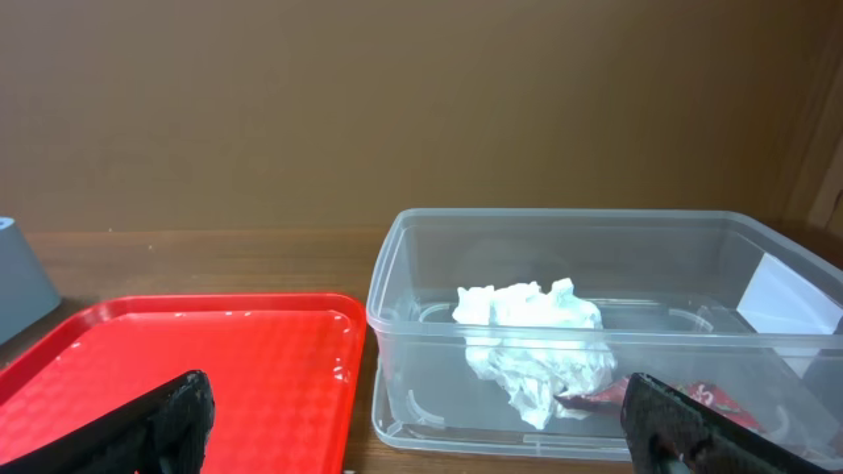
Please say whether the red tray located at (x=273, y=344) lies to the right of the robot's hand. True or false? false
Distance of the red tray from the lens? Use mm. 395
